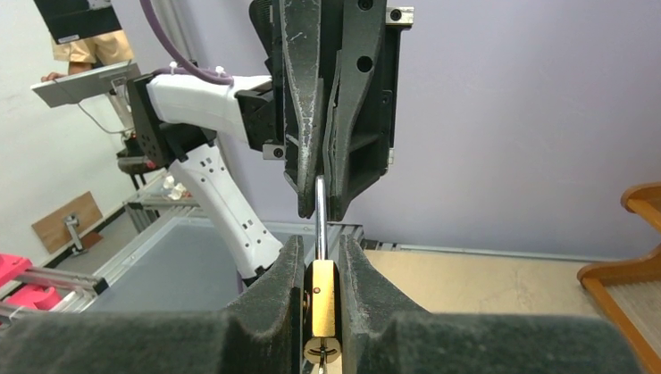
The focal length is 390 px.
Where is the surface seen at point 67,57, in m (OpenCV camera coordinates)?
(-0.884, -0.435, 1.299)

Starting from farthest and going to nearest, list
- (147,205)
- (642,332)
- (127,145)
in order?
(127,145)
(147,205)
(642,332)

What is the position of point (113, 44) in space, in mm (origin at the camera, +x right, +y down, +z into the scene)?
(-741, -488, 1329)

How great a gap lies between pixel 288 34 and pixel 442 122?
1.720ft

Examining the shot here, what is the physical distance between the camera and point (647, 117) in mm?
567

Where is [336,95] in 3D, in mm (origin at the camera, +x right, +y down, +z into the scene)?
(3, -43, 185)

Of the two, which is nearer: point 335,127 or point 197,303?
point 335,127

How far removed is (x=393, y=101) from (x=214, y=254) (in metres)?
0.741

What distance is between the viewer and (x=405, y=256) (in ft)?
2.484

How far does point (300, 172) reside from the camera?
0.534 feet

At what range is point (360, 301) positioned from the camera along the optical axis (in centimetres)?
8.2

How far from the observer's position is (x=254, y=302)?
3.21 inches

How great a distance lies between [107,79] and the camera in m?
1.239

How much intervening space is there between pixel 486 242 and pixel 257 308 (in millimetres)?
761

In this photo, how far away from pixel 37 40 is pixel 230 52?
2.414 meters

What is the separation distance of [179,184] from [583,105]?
1.143 meters

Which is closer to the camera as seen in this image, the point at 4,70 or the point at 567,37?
the point at 567,37

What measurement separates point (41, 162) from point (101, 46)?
1.563 m

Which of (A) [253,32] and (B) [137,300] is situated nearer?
(A) [253,32]

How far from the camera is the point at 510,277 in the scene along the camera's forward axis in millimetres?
655

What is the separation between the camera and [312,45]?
195 millimetres

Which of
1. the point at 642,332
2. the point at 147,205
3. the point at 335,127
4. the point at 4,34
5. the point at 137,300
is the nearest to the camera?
the point at 335,127

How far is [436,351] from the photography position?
0.033 metres
